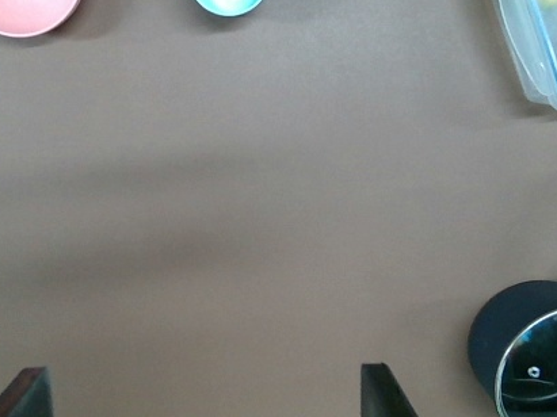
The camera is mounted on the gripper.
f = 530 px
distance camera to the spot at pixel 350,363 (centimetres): 64.7
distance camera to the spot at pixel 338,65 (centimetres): 56.0
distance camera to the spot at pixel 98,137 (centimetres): 56.8
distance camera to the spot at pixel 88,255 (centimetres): 60.1
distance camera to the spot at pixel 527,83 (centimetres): 55.9
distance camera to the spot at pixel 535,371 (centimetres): 59.7
